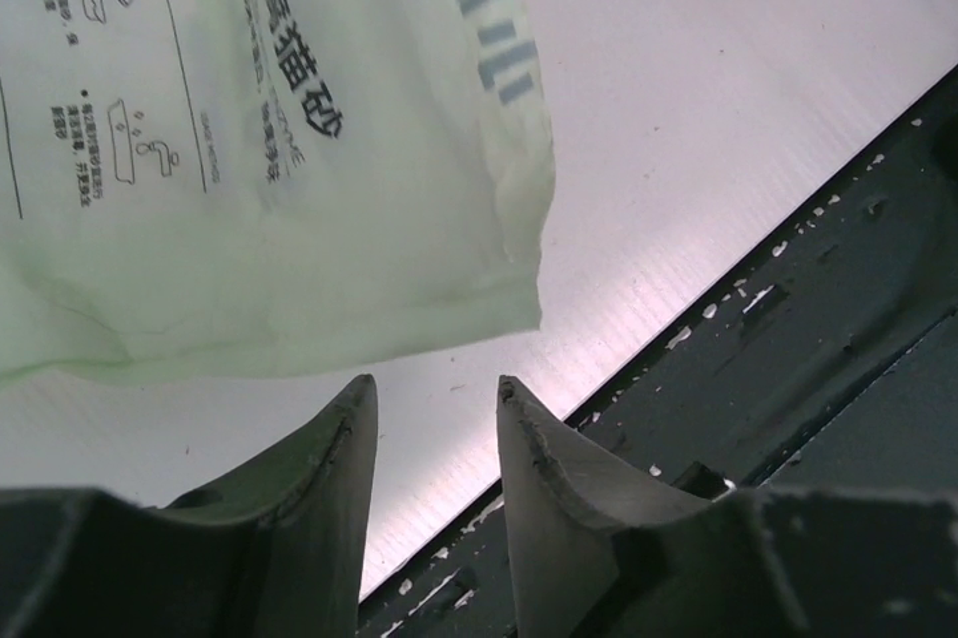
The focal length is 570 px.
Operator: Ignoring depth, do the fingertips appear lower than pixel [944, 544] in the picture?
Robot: No
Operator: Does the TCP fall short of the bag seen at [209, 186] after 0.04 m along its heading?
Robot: Yes
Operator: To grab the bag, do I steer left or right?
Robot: left
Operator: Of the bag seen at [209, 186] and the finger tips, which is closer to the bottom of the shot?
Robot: The finger tips
